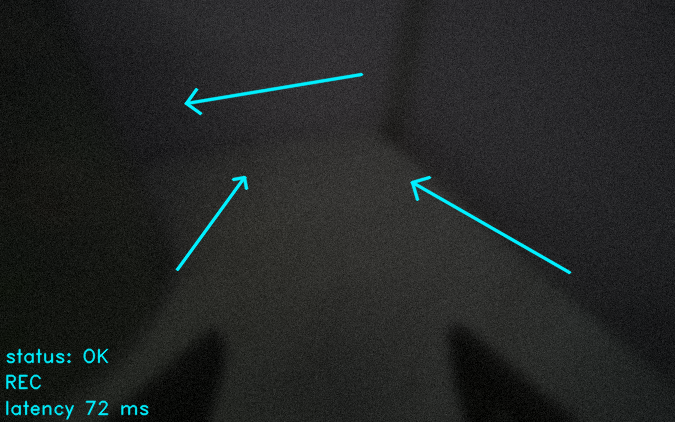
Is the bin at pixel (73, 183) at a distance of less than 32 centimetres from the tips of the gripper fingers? Yes.
